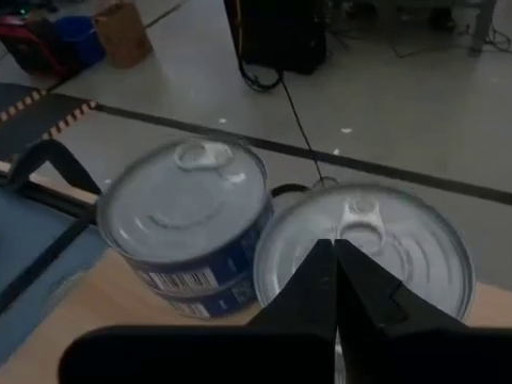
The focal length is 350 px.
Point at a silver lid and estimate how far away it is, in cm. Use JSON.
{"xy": [186, 197], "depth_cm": 17.3}
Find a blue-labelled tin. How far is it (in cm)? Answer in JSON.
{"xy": [224, 302], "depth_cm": 18.2}
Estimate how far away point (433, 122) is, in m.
1.823
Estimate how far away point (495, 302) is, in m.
0.186
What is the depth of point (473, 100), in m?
1.910
